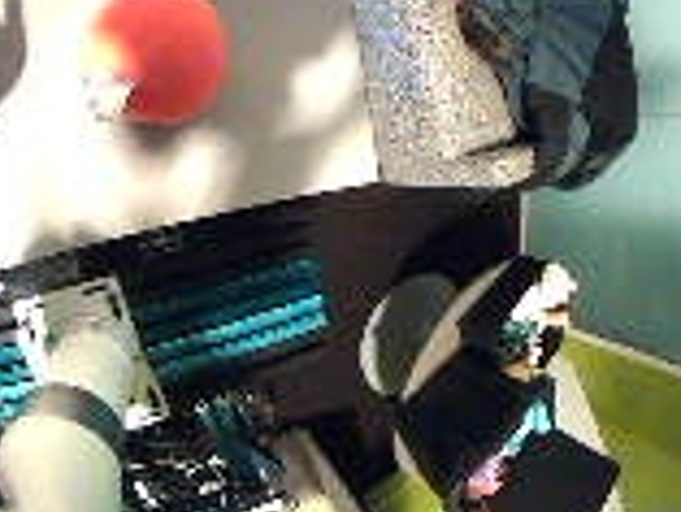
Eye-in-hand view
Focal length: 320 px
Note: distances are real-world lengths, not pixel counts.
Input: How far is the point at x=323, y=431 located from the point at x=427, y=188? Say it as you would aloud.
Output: One hundred twenty-one centimetres.
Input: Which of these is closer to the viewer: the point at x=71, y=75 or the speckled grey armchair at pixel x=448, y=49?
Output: The point at x=71, y=75.
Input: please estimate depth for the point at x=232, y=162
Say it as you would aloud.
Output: Thirty-one centimetres.
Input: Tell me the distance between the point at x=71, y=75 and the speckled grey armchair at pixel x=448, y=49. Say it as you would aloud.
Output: Ninety-two centimetres.
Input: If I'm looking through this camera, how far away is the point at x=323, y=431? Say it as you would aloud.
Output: One hundred forty centimetres.
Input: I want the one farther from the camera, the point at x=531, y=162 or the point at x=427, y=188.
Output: The point at x=427, y=188.
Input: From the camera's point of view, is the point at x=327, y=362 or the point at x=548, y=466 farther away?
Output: The point at x=327, y=362.
